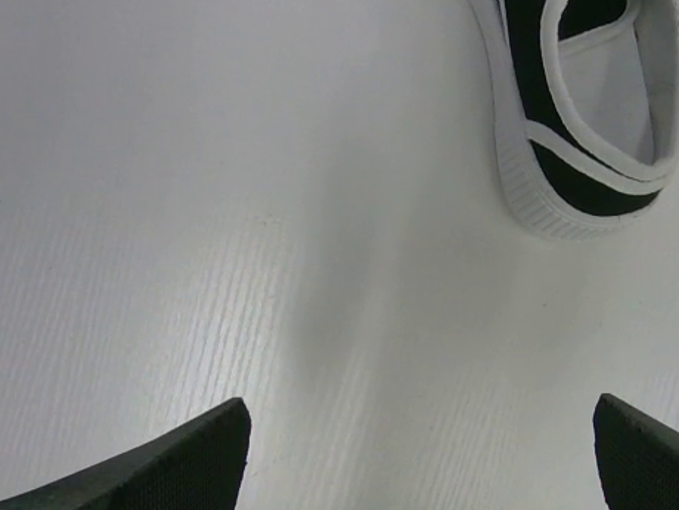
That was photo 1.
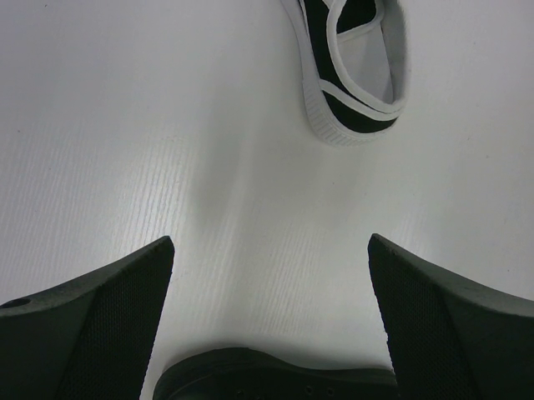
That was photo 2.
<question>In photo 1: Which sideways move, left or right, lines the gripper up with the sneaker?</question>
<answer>Right.</answer>
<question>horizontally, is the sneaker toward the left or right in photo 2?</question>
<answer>Right.</answer>
